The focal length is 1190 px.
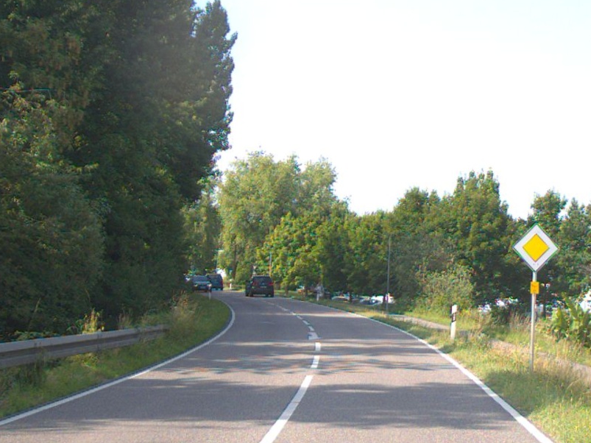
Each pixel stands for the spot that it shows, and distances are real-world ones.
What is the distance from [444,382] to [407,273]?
5428 centimetres

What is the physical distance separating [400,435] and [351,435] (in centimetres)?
56

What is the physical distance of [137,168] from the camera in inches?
1775

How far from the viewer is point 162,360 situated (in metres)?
26.2

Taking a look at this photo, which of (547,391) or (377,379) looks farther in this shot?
(377,379)

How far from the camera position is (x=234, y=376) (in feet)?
72.3

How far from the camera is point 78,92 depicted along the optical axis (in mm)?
38799

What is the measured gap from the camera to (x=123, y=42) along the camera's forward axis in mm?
43884

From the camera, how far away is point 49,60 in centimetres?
3744

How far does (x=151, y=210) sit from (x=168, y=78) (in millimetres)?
5027

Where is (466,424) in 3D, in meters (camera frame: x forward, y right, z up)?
(14.31, 2.08, -2.37)

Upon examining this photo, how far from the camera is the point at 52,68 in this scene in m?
37.3

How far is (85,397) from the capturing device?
18.0 metres

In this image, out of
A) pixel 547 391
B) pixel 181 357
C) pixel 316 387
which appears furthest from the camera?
pixel 181 357

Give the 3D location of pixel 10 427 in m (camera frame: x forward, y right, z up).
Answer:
(13.54, -3.18, -2.21)

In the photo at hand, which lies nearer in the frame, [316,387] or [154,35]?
[316,387]

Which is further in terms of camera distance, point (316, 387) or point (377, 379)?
point (377, 379)

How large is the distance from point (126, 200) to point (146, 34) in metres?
5.92

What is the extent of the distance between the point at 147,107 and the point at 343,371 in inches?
778

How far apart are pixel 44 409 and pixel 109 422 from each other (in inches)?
64.1

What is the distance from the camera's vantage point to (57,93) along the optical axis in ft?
119

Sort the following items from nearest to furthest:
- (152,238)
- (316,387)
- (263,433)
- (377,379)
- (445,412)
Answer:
(263,433), (445,412), (316,387), (377,379), (152,238)

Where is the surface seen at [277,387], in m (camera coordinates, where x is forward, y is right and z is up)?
(19.45, -0.30, -2.59)
